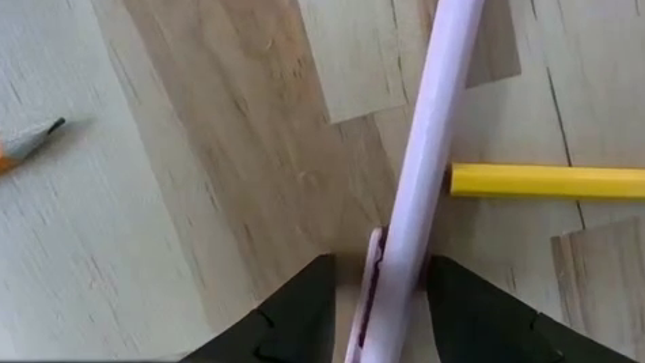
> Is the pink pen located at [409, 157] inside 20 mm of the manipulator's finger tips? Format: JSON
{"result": false}
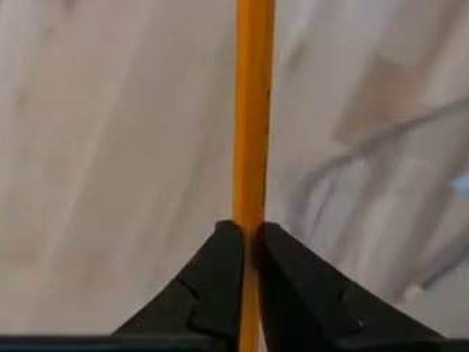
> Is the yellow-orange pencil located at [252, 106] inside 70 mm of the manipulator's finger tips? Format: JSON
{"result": true}
